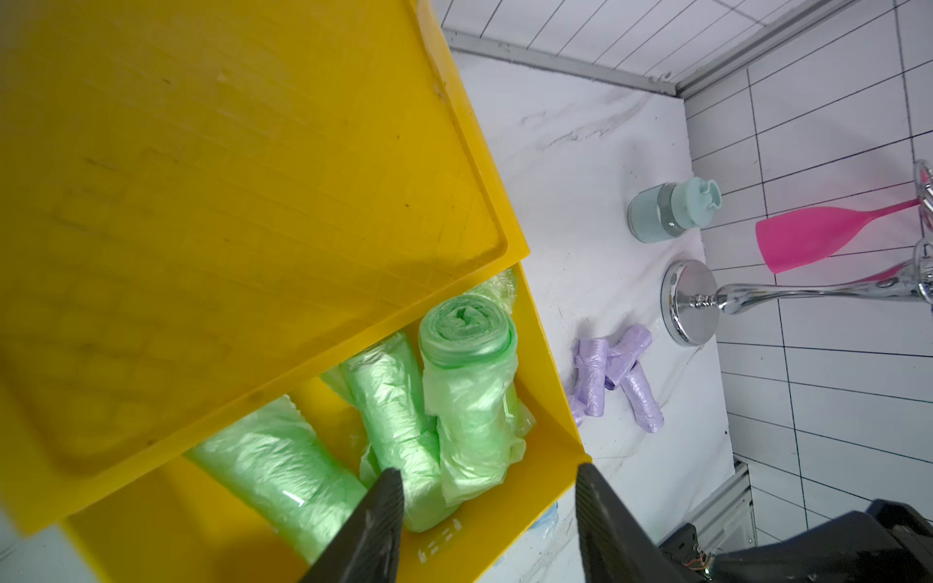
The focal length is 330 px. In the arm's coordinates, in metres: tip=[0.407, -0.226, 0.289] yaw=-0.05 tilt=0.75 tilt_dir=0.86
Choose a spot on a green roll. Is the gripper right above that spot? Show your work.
Green roll: pixel (267, 456)
Going straight down, the gripper lands at: (401, 413)
Error right in the image ≈ -0.057 m
Error up in the image ≈ -0.010 m
Image right, in the arm's axes = (cos(yaw), sin(yaw)) = (cos(-0.05), sin(-0.05)) = (0.999, -0.050)
Image up, in the arm's axes = (-sin(yaw), cos(yaw)) = (0.050, 0.999)
Move = error right × image right + error up × image up = -0.057 × (0.999, -0.050) + (-0.010) × (0.050, 0.999) = (-0.057, -0.007) m
Goal = tip + move = (0.407, -0.226) + (-0.057, -0.007) = (0.350, -0.233) m
Length of the move = √((-0.057)² + (-0.007)²) = 0.057 m
Lined up (within 0.02 m)? 0.057 ≥ 0.02, so no
